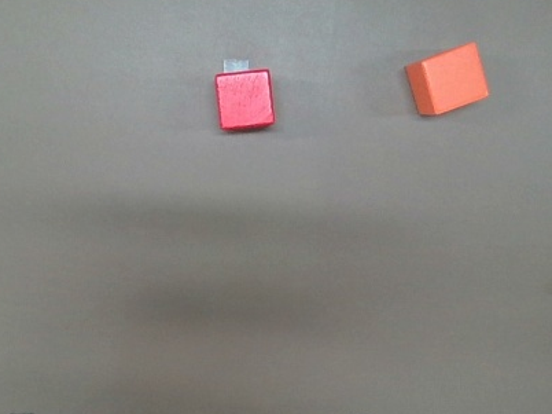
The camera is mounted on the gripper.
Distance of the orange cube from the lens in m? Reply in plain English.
Looks like 0.467 metres.
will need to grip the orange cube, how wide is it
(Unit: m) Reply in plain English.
I'd say 0.064 metres.
